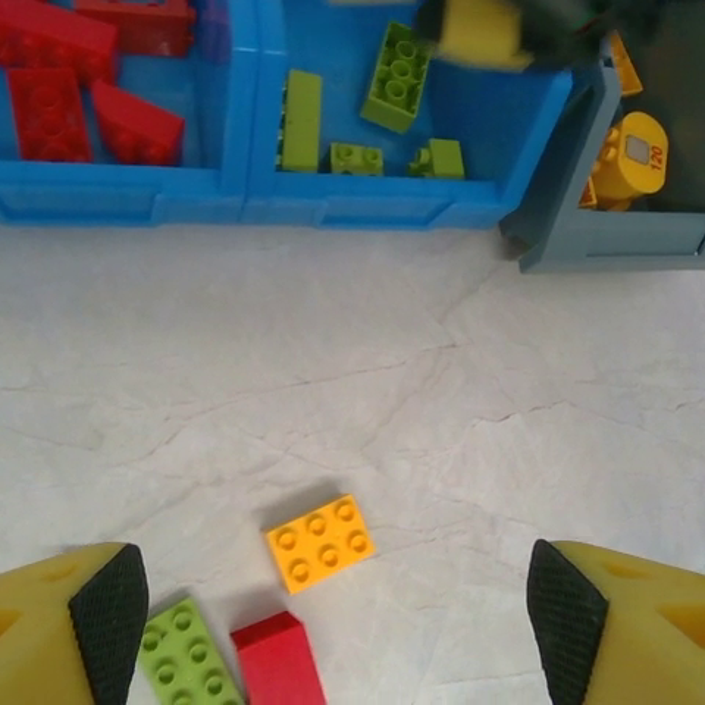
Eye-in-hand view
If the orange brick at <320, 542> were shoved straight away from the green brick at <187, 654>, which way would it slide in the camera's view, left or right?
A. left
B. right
B
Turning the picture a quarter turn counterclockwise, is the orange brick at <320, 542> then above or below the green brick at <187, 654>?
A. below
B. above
B
